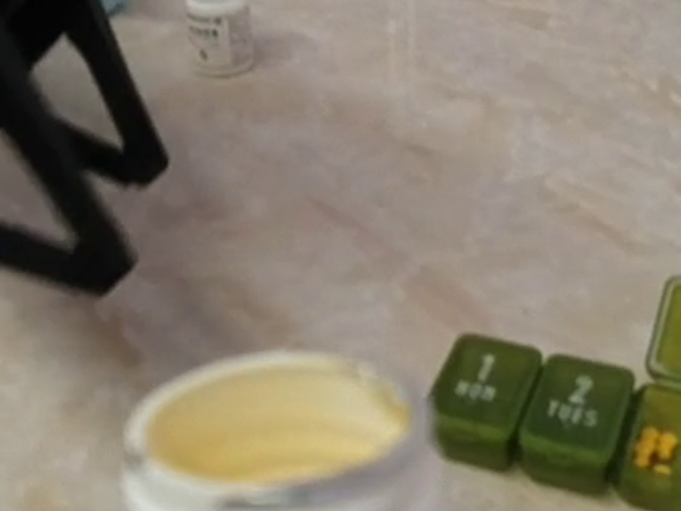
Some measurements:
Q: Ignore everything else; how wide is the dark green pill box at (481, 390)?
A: 28 mm
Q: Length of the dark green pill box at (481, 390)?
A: I'd guess 40 mm.
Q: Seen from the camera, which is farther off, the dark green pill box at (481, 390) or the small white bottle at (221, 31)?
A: I think the small white bottle.
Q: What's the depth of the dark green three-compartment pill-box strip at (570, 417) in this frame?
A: 293 mm, roughly.
